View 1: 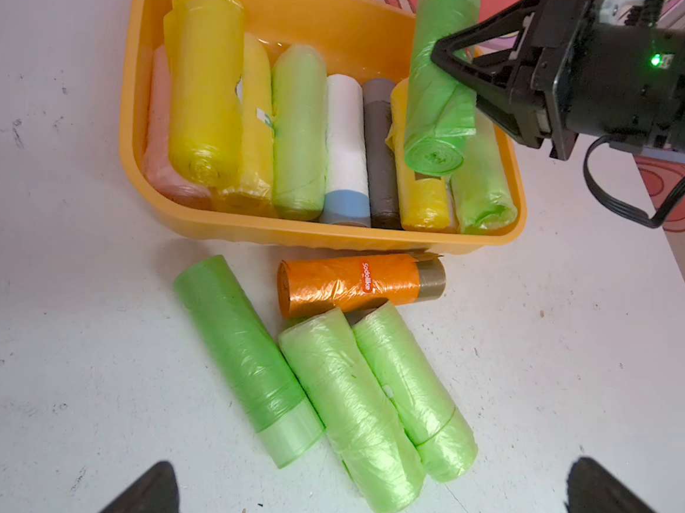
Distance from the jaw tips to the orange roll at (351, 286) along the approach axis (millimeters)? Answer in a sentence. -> The approach depth from the fingertips to the orange roll at (351, 286) is about 216 mm.
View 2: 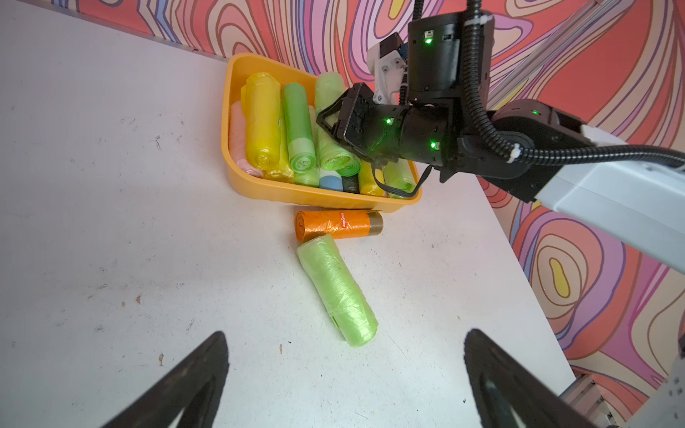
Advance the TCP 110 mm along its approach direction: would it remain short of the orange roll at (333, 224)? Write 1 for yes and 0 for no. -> 1
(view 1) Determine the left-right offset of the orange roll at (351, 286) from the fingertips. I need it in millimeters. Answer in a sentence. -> Measured left/right from the fingertips, the orange roll at (351, 286) sits 13 mm to the left.
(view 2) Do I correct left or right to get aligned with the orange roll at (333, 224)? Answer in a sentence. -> In the photo, the orange roll at (333, 224) is found to the left of the gripper.
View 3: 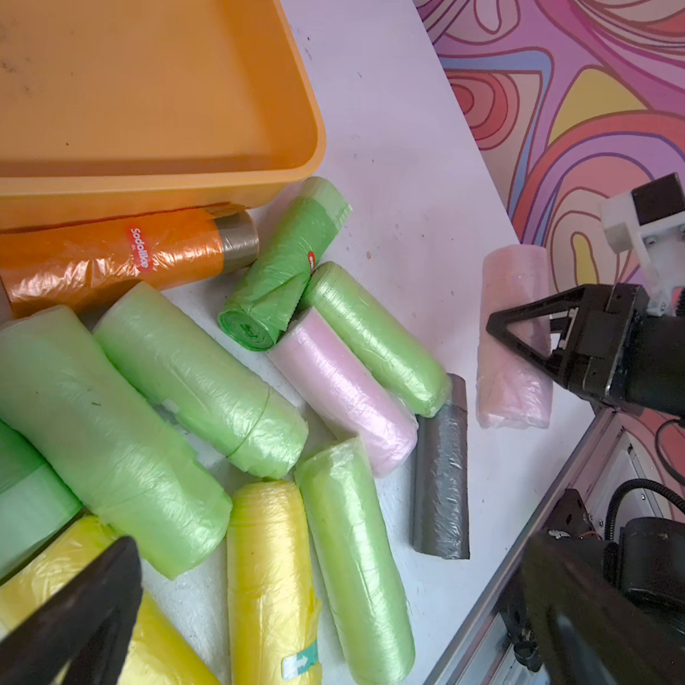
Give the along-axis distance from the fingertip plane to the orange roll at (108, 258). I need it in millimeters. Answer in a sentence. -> In the pointing direction, the distance still to close between the jaws and the orange roll at (108, 258) is 149 mm.
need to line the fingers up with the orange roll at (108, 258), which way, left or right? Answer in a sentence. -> The orange roll at (108, 258) is positioned to the gripper's left.
